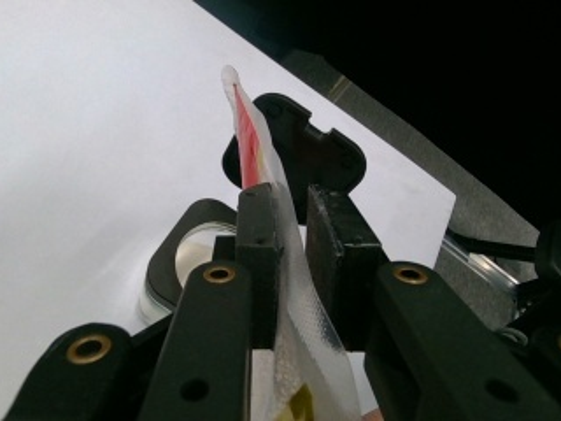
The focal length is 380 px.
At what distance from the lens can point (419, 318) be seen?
6.4cm

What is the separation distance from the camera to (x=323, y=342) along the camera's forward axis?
0.247ft

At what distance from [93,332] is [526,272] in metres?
1.684

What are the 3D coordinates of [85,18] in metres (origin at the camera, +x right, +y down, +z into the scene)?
(-0.197, -0.193, 0.367)

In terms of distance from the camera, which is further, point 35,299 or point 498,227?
point 498,227

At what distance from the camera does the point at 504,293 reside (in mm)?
1389

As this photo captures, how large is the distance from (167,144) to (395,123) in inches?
48.96

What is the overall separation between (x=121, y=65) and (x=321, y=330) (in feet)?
1.202

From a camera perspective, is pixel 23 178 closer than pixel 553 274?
Yes

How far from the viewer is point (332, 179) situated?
210mm

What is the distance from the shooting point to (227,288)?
0.071 m

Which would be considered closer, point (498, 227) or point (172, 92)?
point (172, 92)

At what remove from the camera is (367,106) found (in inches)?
55.77

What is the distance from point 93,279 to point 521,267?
1.568 metres

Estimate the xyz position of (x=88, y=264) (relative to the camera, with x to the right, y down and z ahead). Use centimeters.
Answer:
(-14.2, 4.0, 27.1)

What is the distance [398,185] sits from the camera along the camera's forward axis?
436mm

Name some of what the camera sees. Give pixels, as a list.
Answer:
- round clear box (183, 264)

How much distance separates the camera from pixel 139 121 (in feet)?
1.118
